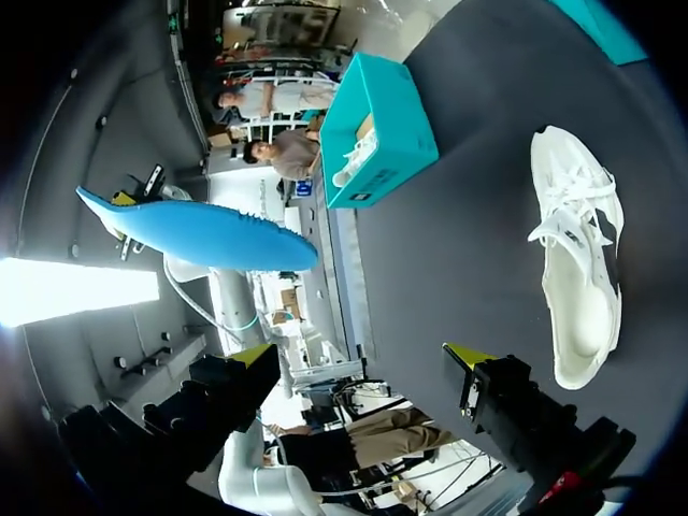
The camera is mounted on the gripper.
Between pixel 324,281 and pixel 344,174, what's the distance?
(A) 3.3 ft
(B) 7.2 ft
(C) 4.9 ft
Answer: (A) 3.3 ft
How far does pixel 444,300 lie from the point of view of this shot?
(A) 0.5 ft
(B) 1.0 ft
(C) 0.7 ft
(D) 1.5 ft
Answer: (D) 1.5 ft
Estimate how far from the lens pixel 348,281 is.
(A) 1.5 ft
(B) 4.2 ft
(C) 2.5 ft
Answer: (B) 4.2 ft
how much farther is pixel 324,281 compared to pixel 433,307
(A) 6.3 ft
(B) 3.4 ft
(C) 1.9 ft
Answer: (B) 3.4 ft
